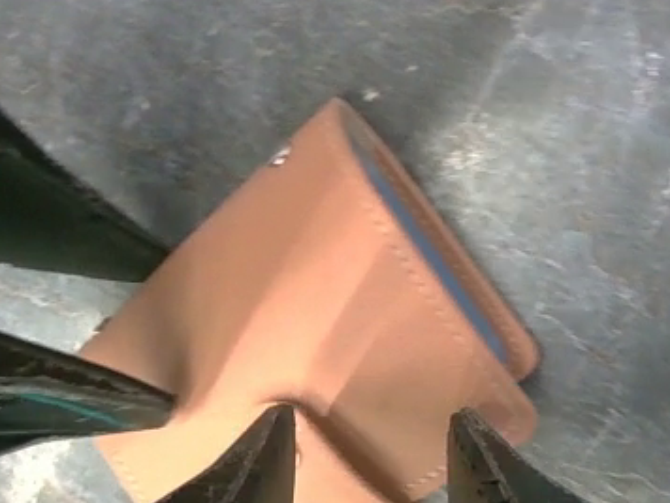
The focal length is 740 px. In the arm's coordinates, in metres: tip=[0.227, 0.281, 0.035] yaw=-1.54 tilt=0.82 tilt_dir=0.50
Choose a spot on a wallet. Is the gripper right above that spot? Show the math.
Wallet: at (326, 334)
Where the gripper would land: (385, 413)
Error right in the picture ≈ -0.014 m
Error up in the picture ≈ 0.016 m
Picture right, in the arm's axes = (cos(yaw), sin(yaw)) = (cos(-1.54), sin(-1.54)) = (0.031, -1.000)
Picture up, in the arm's axes = (-sin(yaw), cos(yaw)) = (1.000, 0.031)
Move = error right × picture right + error up × picture up = -0.014 × (0.031, -1.000) + 0.016 × (1.000, 0.031) = (0.016, 0.014) m
New position = tip + move = (0.227, 0.281) + (0.016, 0.014) = (0.243, 0.295) m
Distance to move = √(0.016² + 0.014²) = 0.021 m
Lined up (within 0.02 m)? 0.021 ≥ 0.02, so no
